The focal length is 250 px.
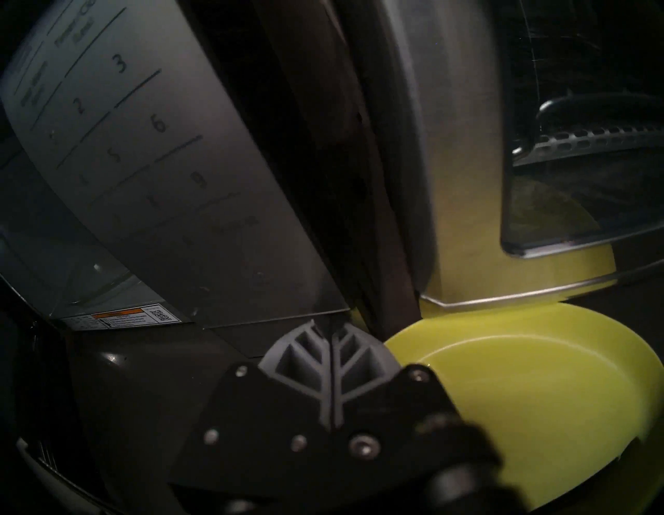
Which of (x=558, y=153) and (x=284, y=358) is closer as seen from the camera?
(x=284, y=358)

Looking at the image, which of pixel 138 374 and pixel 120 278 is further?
pixel 120 278

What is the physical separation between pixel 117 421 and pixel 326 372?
0.24 metres

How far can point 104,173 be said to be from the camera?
66 mm

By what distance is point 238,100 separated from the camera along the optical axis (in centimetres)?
5.3

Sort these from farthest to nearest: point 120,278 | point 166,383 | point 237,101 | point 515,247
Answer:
point 120,278 > point 166,383 > point 515,247 > point 237,101

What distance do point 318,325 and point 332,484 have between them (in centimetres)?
7.1

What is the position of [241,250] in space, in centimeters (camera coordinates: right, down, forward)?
(-3.0, -0.1, 8.6)

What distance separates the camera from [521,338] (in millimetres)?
116

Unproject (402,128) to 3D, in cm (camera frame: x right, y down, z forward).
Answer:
(1.8, -3.0, 5.9)

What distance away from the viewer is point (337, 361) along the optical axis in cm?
8.7

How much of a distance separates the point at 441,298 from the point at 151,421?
228 mm

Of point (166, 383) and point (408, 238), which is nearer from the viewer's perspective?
point (408, 238)

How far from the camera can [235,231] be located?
80 mm

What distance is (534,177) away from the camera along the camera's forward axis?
0.13m

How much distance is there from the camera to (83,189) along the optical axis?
0.232 ft

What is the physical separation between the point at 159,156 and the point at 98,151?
22 mm

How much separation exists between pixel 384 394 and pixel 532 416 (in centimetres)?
9.5

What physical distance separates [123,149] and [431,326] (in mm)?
147

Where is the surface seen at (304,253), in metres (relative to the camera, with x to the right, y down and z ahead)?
(-0.008, 0.001, 0.085)

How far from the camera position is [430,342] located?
0.13 metres

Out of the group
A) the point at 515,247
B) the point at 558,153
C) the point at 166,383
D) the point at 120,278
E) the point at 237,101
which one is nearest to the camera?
the point at 237,101

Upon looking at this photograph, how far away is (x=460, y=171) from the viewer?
0.06 metres
